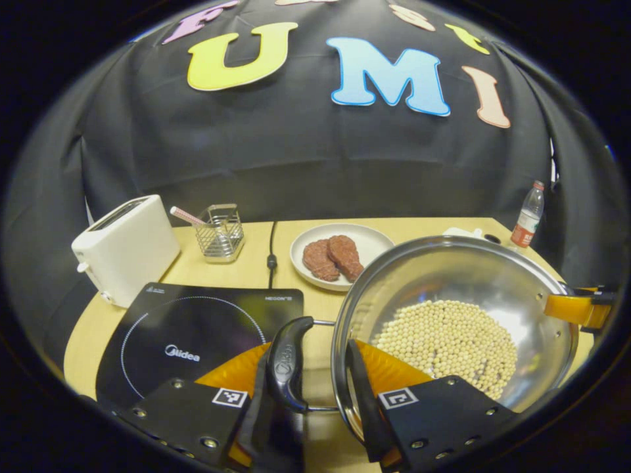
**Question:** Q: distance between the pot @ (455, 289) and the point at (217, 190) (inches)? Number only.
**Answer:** 25.3

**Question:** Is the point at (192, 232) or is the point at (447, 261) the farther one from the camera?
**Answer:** point at (192, 232)

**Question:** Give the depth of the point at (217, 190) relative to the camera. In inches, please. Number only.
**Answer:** 22.8

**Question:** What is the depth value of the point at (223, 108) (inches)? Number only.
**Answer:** 17.4

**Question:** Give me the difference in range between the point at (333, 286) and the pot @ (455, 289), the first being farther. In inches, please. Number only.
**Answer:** 4.6

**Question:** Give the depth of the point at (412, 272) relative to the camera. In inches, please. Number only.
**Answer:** 8.3

